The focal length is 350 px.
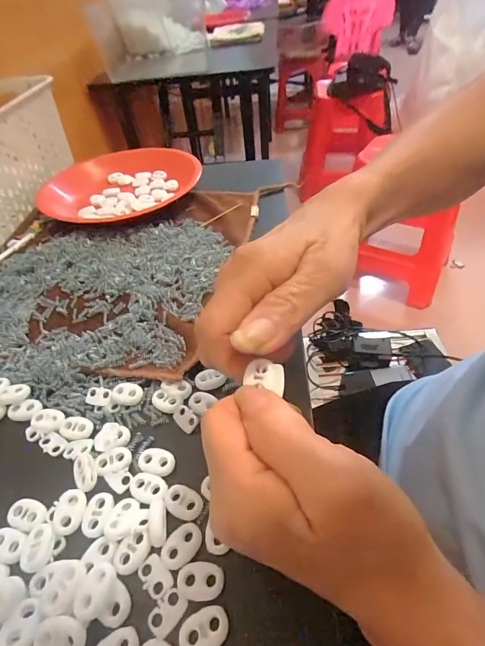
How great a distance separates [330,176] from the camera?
7.115 ft

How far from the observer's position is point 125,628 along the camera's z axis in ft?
0.53

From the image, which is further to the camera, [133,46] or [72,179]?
[133,46]

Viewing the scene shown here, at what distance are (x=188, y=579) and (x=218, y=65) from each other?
1.65m

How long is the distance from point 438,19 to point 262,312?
8.664 ft

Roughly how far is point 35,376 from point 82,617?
0.16m

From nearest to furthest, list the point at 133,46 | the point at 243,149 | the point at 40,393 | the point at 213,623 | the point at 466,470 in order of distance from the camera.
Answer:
the point at 213,623 < the point at 466,470 < the point at 40,393 < the point at 133,46 < the point at 243,149

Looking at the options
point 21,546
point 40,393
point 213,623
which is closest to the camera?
point 213,623

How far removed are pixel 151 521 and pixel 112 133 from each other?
143.4cm

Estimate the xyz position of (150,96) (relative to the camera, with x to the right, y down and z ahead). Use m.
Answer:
(-0.296, -0.725, 1.125)

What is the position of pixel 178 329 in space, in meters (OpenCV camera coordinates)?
(-0.052, 0.005, 0.283)

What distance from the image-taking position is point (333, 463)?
0.12m

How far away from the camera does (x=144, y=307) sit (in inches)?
11.83

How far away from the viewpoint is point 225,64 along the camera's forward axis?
4.434 feet

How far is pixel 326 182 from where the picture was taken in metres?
2.17

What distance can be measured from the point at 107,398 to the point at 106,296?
0.361 feet

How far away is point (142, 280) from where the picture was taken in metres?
0.33

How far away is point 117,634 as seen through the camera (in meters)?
0.16

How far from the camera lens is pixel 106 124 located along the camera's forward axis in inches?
49.34

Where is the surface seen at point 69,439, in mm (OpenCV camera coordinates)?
(-113, 76, 230)

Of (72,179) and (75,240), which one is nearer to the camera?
(75,240)

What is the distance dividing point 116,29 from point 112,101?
188 mm

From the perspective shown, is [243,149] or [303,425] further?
[243,149]
